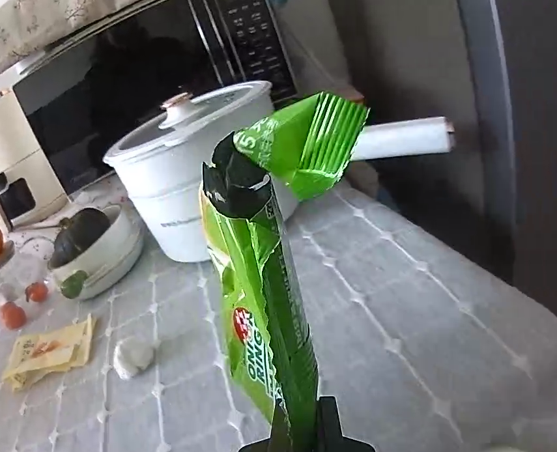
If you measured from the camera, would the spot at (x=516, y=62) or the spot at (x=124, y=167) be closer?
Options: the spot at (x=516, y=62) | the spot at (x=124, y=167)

the spot at (x=516, y=62)

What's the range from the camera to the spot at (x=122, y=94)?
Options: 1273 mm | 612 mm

612 mm

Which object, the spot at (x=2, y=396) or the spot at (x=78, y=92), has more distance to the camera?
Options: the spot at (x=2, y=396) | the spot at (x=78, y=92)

the spot at (x=78, y=92)

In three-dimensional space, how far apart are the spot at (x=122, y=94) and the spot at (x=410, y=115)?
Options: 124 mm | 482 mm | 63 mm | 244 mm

482 mm

